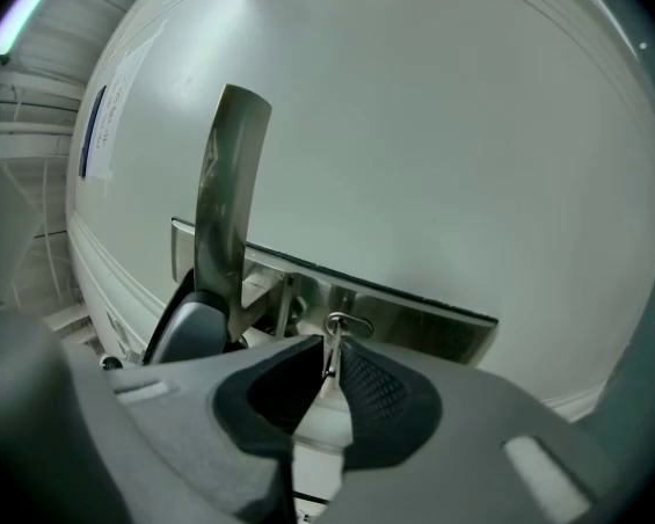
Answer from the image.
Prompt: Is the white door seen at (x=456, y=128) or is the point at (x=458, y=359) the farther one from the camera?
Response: the point at (x=458, y=359)

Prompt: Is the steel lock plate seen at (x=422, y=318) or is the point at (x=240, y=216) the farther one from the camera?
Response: the steel lock plate seen at (x=422, y=318)

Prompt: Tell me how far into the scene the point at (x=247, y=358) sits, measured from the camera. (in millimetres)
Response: 72 millimetres

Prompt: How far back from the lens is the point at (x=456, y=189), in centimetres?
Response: 10.6 centimetres

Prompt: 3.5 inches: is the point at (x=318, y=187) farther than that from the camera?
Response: yes

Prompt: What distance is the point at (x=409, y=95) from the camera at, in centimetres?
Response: 9.2 centimetres

